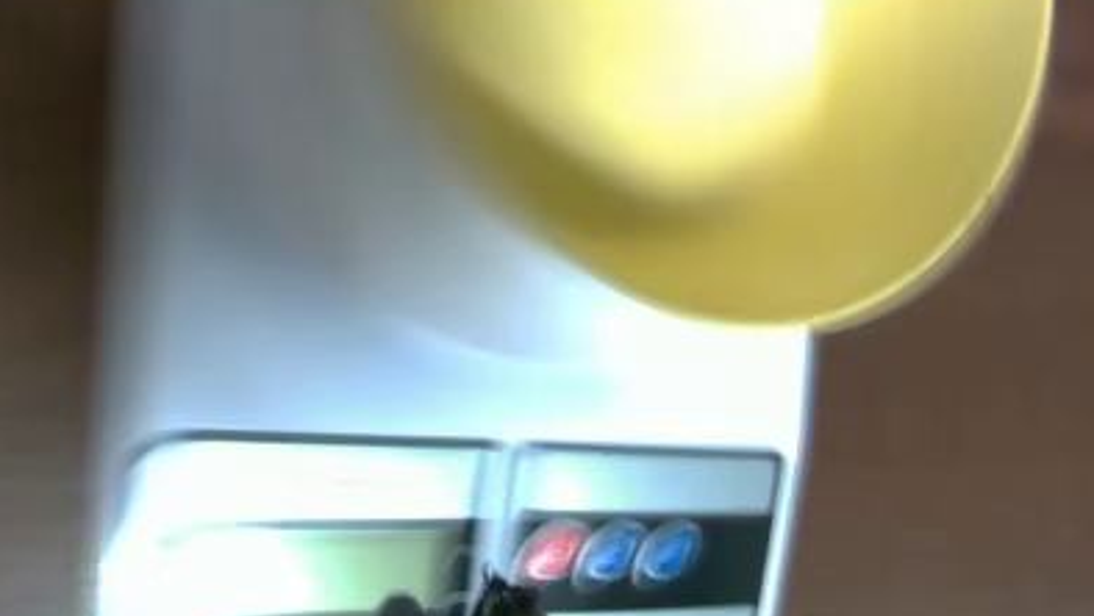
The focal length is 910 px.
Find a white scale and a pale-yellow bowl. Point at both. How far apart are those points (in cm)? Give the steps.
White scale: pixel (406, 412), depth ≈ 17.9 cm
Pale-yellow bowl: pixel (731, 48), depth ≈ 18.0 cm
Gap across the image ≈ 9.7 cm
Depth gap = 18.0 - 17.9 = 0.1 cm
Distance = √(gap across the image² + depth gap²) = √(9.7² + 0.1²) = 9.7 cm
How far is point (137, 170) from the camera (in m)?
0.163
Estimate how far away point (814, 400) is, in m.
0.241
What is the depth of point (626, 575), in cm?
20.2
